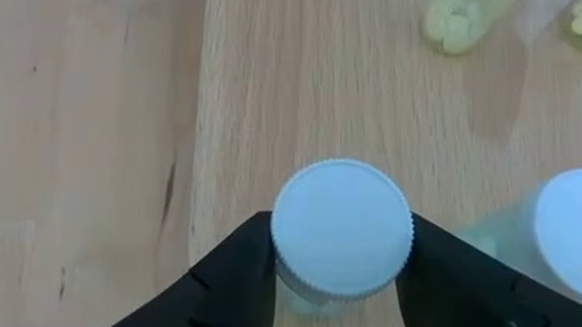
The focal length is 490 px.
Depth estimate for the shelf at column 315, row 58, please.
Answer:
17.2 centimeters
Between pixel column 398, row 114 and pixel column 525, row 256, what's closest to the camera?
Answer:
Pixel column 525, row 256
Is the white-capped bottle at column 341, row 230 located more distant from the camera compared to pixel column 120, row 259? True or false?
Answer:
False
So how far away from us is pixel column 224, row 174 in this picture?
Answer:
15.8 centimeters
